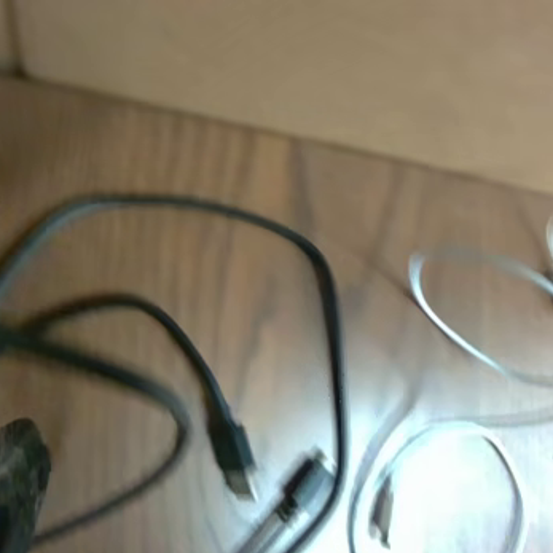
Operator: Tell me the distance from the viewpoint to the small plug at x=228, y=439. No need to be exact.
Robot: 23 cm
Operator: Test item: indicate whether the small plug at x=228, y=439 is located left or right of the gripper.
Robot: left
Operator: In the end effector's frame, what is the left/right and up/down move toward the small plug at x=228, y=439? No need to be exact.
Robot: left 3 cm, then down 9 cm
